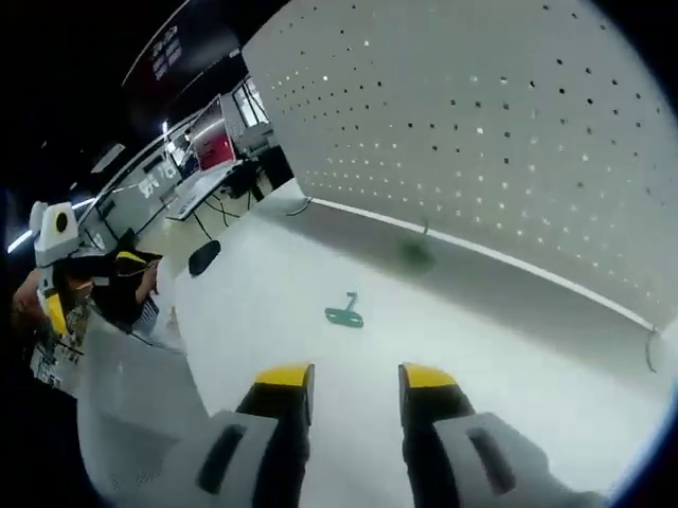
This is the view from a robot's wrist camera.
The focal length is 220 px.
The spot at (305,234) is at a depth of 39 centimeters.
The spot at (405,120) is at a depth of 20 centimeters.
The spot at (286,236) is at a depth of 40 centimeters.
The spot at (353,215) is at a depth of 38 centimeters.
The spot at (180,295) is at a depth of 39 centimeters.
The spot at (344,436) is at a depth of 15 centimeters.
